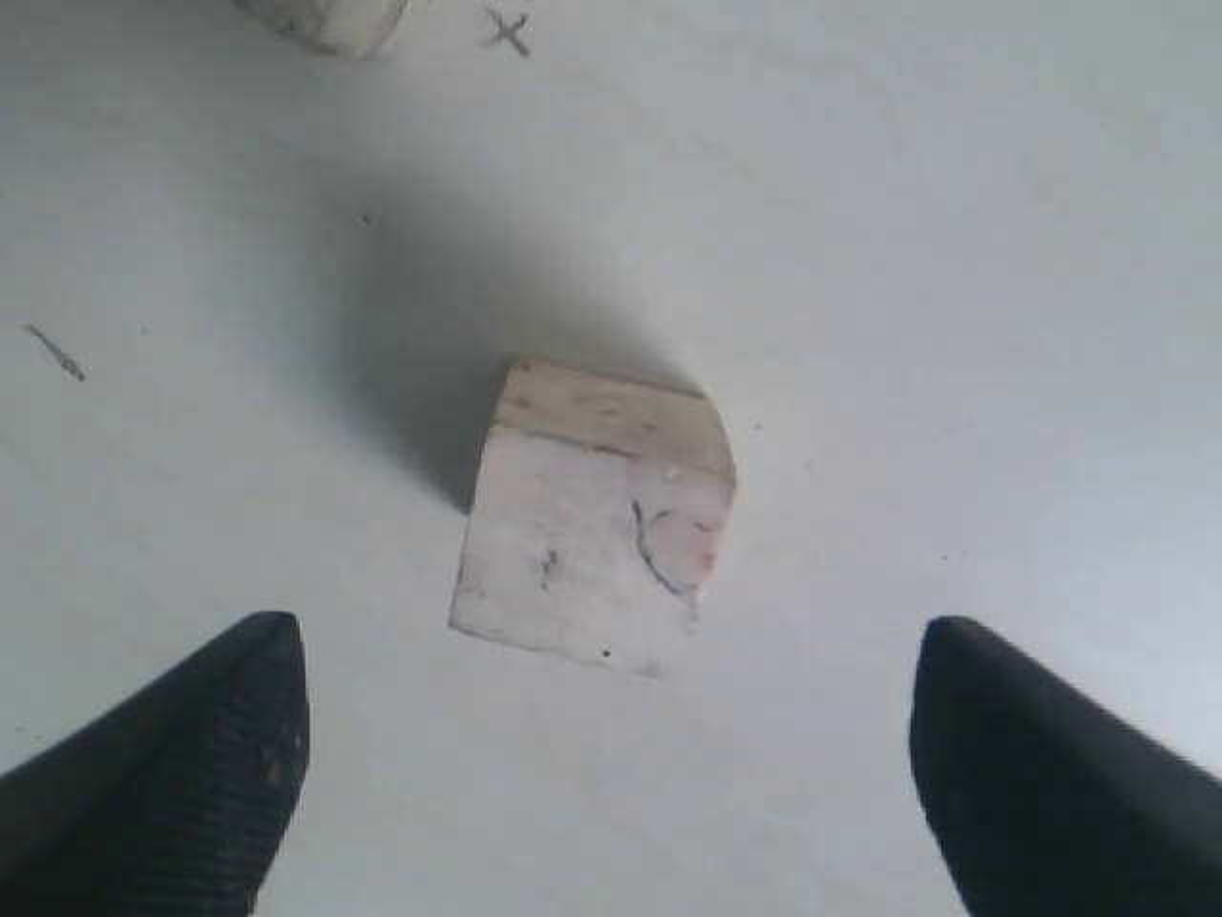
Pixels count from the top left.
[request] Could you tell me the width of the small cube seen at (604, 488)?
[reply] about 39 mm
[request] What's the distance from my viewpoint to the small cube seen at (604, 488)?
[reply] about 149 mm
